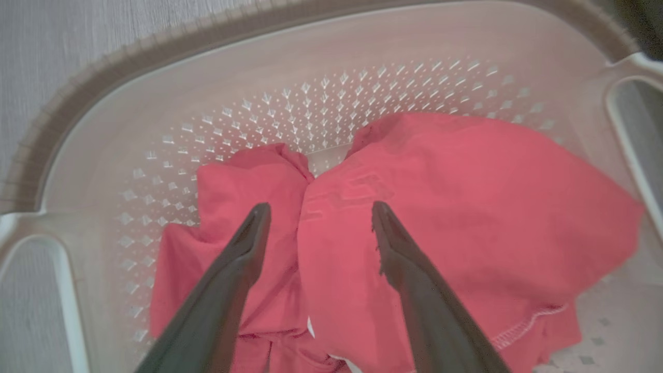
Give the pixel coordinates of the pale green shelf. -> No pale green shelf in view, so I can't say.
Give a pixel on the basket, and its distance along the optical axis in meters. -> [310, 77], 0.165 m
Report the depth value at the point at [148, 214]. -> The point at [148, 214] sits about 0.169 m away.
